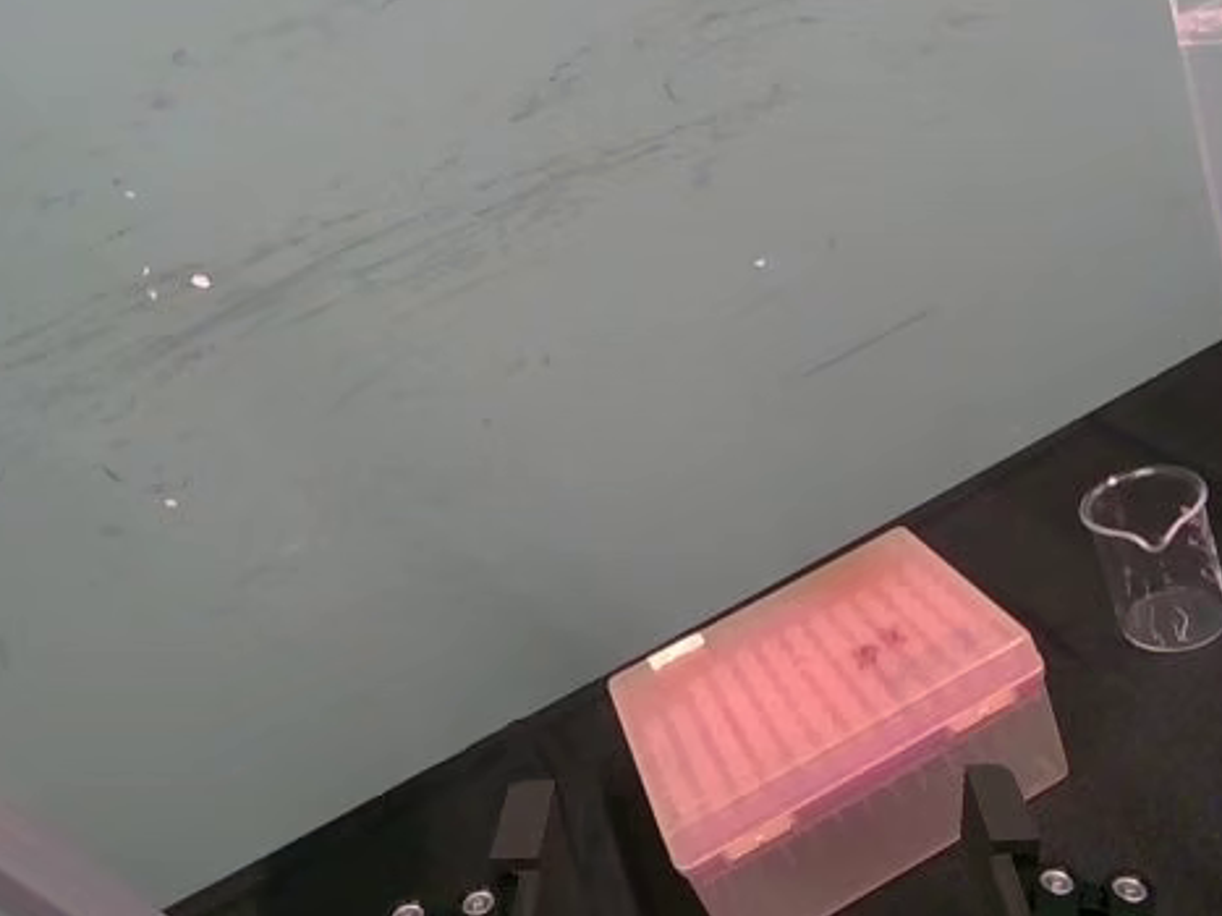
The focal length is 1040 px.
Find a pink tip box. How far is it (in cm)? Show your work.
Pixel: (833, 718)
Edge pixels: (661, 830), (1027, 633)
Size in pixels = √((1027 − 661)² + (830 − 633)²) = 416 px
Actual size ≈ 11.5 cm
Depth = focal length × actual size / size in pixels = 1040 × 11.5 / 416 = 28.8 cm
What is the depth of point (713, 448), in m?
0.70
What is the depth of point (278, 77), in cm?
55.4
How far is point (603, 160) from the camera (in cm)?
61.8
